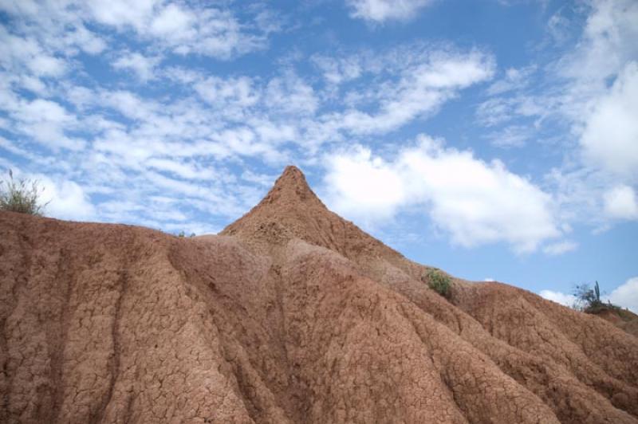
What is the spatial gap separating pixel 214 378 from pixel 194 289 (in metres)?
4.58

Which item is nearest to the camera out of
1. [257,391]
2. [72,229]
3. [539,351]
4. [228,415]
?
[228,415]

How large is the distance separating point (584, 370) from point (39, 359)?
24019 mm

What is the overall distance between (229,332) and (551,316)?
65.9 feet

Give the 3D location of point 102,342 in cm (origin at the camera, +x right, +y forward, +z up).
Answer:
(-754, 1761, -454)

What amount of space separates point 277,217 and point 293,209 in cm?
146

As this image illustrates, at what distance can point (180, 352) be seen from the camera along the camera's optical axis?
17250 mm

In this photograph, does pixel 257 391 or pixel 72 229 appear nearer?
pixel 257 391

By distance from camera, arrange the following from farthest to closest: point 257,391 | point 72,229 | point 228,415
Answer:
point 72,229
point 257,391
point 228,415

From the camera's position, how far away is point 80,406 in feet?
51.5

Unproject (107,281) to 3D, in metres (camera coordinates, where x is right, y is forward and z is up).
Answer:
(-8.17, 19.52, -2.69)

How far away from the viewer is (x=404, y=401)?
18.3 m

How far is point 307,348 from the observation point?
71.8 feet

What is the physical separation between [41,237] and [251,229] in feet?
36.3

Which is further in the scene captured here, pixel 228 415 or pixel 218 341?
pixel 218 341

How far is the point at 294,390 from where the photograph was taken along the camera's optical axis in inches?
803

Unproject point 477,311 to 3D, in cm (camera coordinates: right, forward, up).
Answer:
(945, 3019, -593)

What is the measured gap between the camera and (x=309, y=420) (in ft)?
64.2

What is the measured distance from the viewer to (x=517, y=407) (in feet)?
60.8

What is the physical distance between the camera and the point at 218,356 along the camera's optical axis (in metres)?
17.4

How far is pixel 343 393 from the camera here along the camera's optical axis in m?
19.6

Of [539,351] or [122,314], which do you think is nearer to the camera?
[122,314]

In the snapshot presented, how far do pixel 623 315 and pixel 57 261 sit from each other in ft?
153
